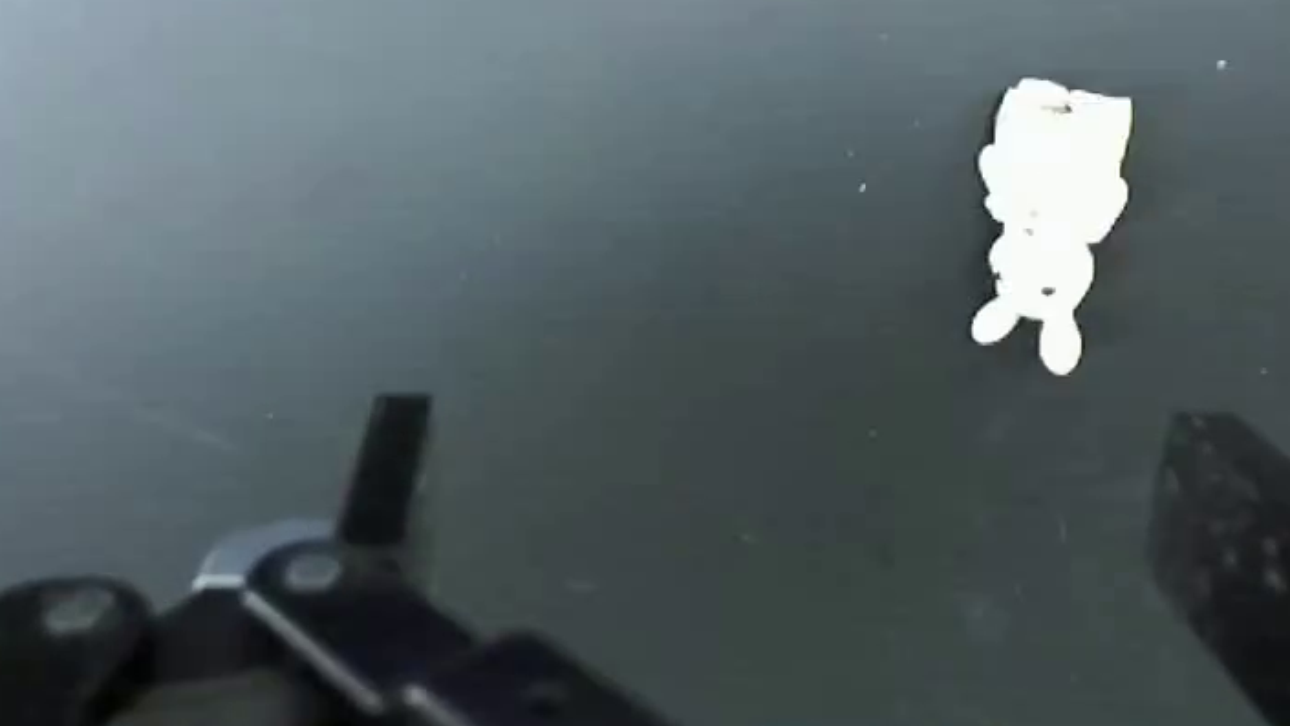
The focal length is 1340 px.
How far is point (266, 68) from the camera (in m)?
0.469
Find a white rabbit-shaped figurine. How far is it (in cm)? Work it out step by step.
Pixel: (1060, 145)
Endpoints: (1043, 362), (1058, 84)
Span in pixels = √((1058 - 1043)² + (362 - 84)²) = 278 px
Physical span ≈ 9.7 cm
Depth = focal length × physical span / span in pixels = 1340 × 9.7 / 278 = 46.8 cm
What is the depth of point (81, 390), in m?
0.520
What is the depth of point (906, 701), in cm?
53.9
